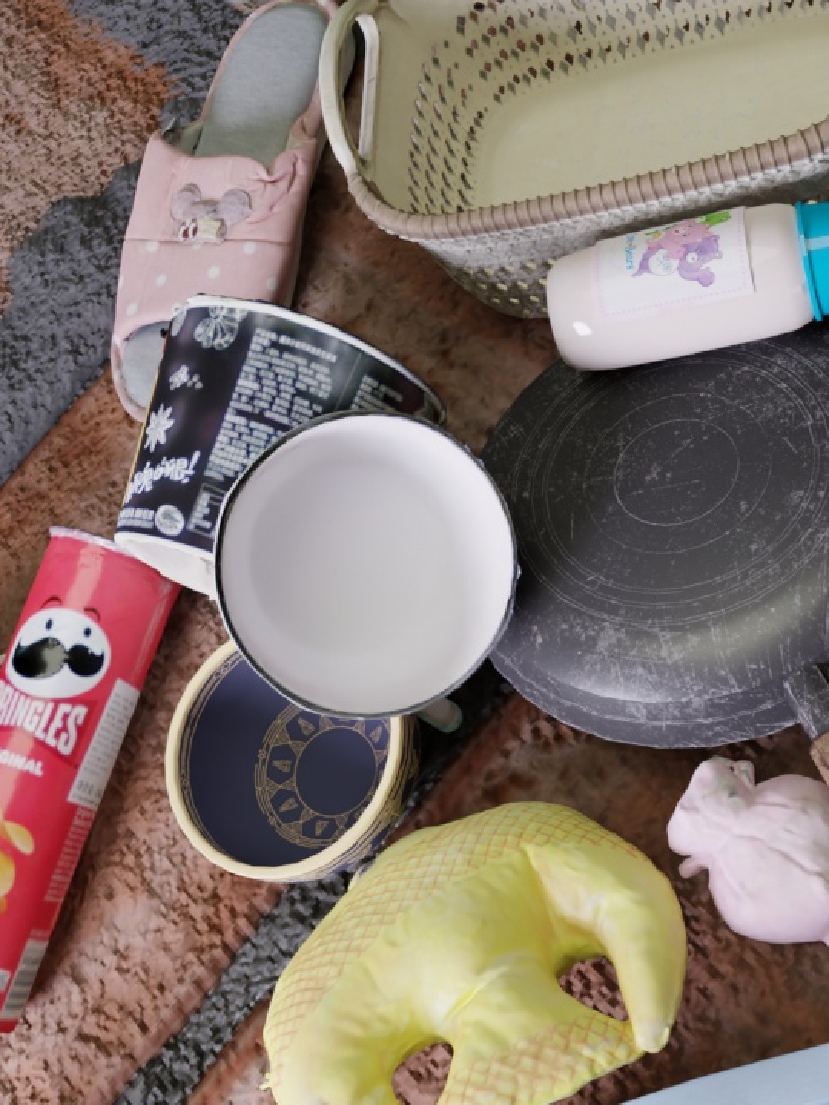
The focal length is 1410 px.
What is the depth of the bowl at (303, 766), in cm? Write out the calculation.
Endpoints: (170, 723), (398, 820)
Actual size ≈ 10.8 cm
Size in pixels = √((398 - 170)² + (820 - 723)²) = 248 px
Depth = focal length × actual size / size in pixels = 1410 × 10.8 / 248 = 61.4 cm
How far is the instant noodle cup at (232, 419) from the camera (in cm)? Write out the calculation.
Endpoints: (289, 310), (213, 595)
Actual size ≈ 13.3 cm
Size in pixels = √((289 - 213)² + (595 - 310)²) = 295 px
Depth = focal length × actual size / size in pixels = 1410 × 13.3 / 295 = 63.6 cm
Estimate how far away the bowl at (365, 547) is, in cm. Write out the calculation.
Endpoints: (363, 411), (363, 719)
Actual size ≈ 12.0 cm
Size in pixels = 719 - 411 = 308 px
Depth = focal length × actual size / size in pixels = 1410 × 12.0 / 308 = 54.9 cm
